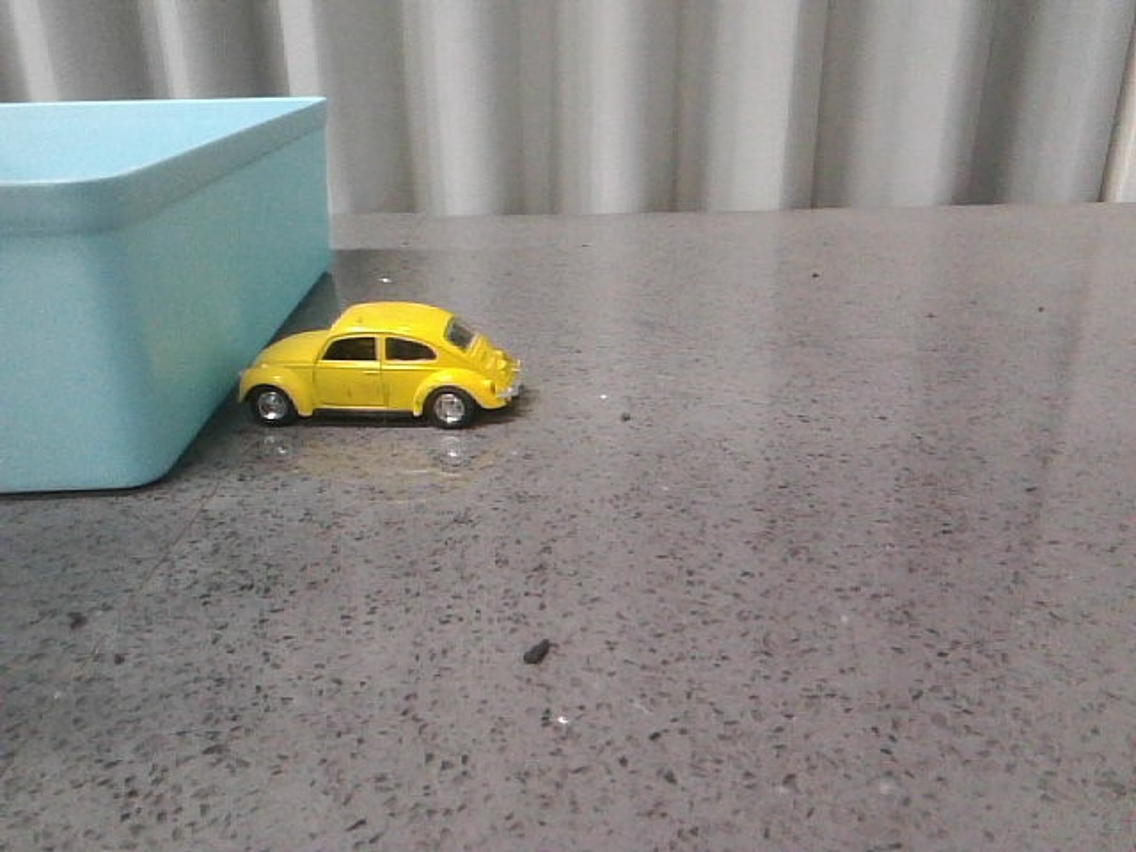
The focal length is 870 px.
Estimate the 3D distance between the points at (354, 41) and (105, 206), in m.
0.528
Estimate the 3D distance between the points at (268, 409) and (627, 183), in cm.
45.8
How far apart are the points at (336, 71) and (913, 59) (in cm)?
46.1
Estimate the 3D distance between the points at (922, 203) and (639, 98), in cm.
24.6
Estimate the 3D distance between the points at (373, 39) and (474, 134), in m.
0.127
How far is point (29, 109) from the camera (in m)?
0.523
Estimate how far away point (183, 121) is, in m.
0.529
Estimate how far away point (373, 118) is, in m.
0.743
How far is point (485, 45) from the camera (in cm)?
68.5
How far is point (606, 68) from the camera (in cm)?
68.3
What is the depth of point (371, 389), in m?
0.328
